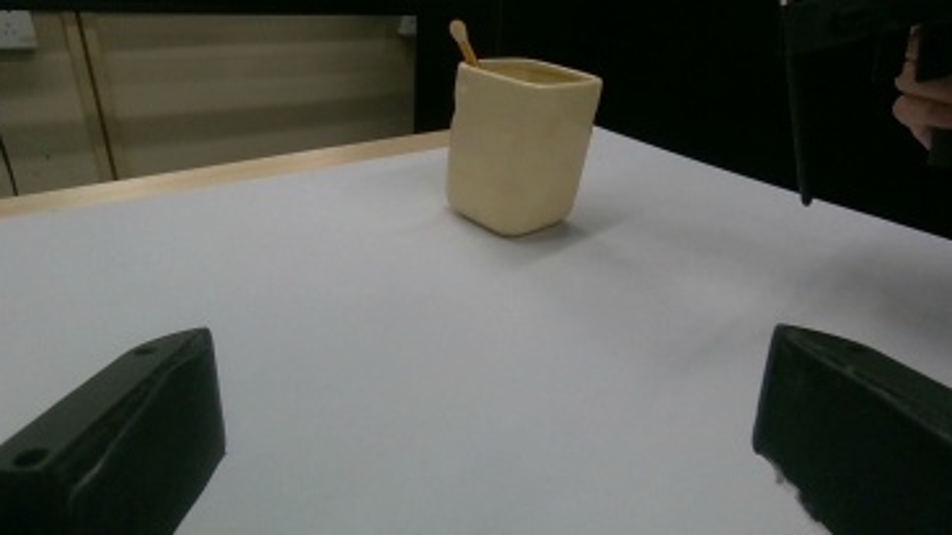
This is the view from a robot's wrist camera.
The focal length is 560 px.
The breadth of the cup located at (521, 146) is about 3.8in.
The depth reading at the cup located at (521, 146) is 14.7in.
